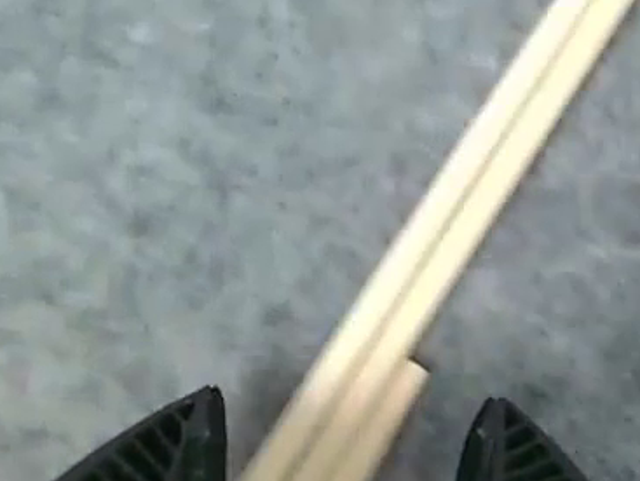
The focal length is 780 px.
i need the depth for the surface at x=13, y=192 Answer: 5.8 inches
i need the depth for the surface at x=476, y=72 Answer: 6.0 inches
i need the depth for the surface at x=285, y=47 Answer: 6.0 inches
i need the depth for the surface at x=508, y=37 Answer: 6.0 inches
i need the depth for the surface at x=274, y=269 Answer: 5.7 inches
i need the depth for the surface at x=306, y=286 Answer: 5.7 inches
